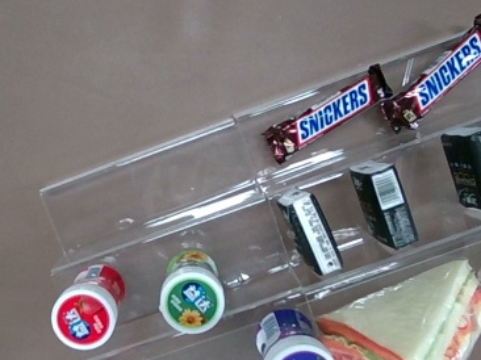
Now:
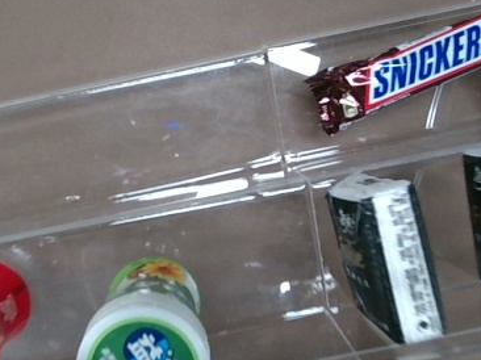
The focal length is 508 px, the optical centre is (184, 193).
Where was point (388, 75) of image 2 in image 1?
[307, 125]
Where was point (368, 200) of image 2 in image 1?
[291, 205]
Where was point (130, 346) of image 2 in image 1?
[184, 292]
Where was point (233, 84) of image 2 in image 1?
[219, 142]
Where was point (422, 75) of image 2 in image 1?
[327, 122]
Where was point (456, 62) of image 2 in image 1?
[346, 112]
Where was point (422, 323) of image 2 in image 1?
[330, 263]
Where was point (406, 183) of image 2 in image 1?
[309, 194]
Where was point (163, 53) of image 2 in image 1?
[174, 127]
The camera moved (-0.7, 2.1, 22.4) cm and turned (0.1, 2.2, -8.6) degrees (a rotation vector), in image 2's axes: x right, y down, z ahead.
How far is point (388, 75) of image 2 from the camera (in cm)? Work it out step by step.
Same point in image 1: (307, 125)
Lens distortion: small
With the camera's turn undone = (307, 125) rotated by (-0.1, -2.2, 8.6) degrees = (295, 144)
Parallax in x = 295 − 388 = -93 px
Pixels from centre = 295 − 184 = 111 px
Depth = (focal length × move right − pixels from centre × move ahead) / parallax = (508 × (-0.7) − 111 × 22.4) / (-93) = (-355.6 − 2486.4) / (-93) = -2842 / (-93) = 30.6 cm
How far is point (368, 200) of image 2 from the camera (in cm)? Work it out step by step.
Same point in image 1: (291, 205)
Lens distortion: small
With the camera's turn undone = (291, 205) rotated by (-0.1, -2.2, 8.6) degrees = (268, 220)
Parallax in x = 268 − 368 = -100 px
Pixels from centre = 268 − 184 = 84 px
Depth = (focal length × move right − pixels from centre × move ahead) / parallax = (508 × (-0.7) − 84 × 22.4) / (-100) = (-355.6 − 1881.6) / (-100) = -2237.2 / (-100) = 22.4 cm
